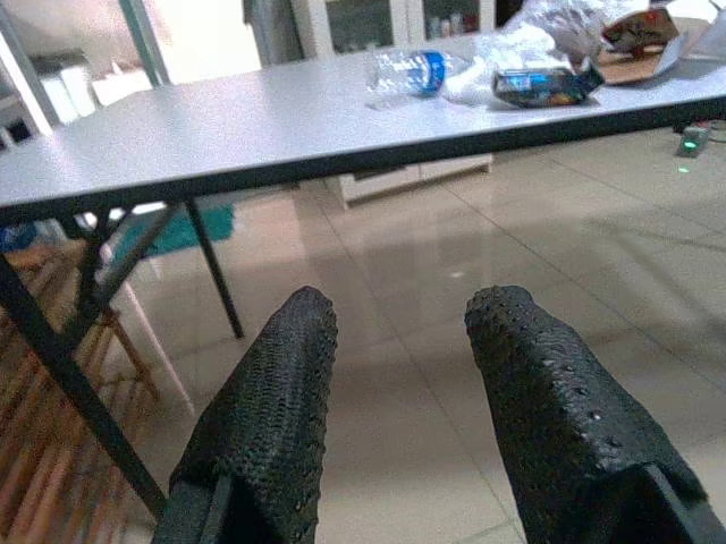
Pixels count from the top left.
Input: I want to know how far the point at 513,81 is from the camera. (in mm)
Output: approximately 443 mm
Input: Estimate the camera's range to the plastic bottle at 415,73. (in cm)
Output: approximately 53.0 cm
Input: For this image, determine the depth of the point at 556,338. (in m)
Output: approximately 0.073 m
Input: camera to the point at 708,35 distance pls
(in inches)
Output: approximately 19.4 in
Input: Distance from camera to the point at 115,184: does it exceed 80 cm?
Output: no
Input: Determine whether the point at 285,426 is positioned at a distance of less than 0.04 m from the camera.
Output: no
